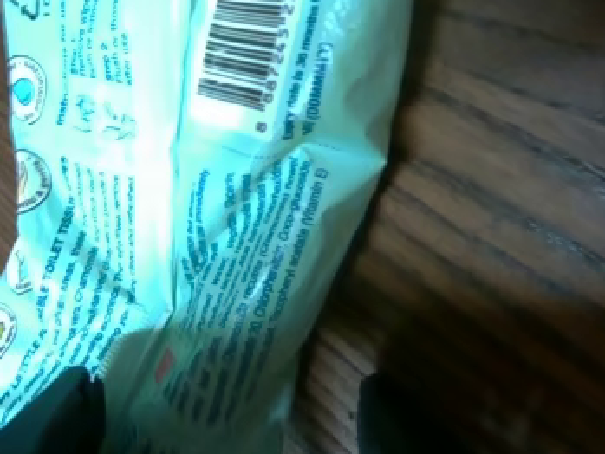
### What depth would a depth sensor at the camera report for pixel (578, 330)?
About 8.4 cm.

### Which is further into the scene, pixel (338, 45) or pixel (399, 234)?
Pixel (399, 234).

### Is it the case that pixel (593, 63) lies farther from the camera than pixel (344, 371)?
Nope.

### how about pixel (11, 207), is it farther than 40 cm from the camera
Nope.

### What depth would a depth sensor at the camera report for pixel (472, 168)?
About 8.7 cm.

